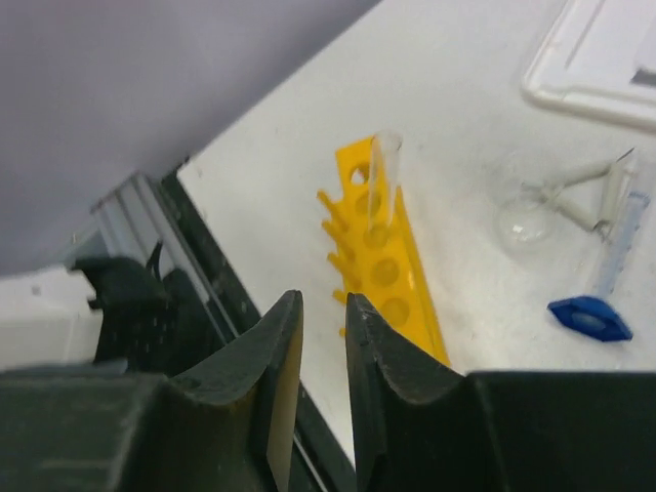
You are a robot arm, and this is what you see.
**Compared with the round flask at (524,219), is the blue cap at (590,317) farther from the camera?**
nope

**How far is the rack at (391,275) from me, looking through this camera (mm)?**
The camera is 332 mm from the rack at (391,275).

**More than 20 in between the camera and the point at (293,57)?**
yep

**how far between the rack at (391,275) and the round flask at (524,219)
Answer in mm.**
The distance is about 157 mm.

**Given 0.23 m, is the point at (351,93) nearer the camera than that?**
nope

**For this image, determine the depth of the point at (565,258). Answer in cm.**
37.6 cm.

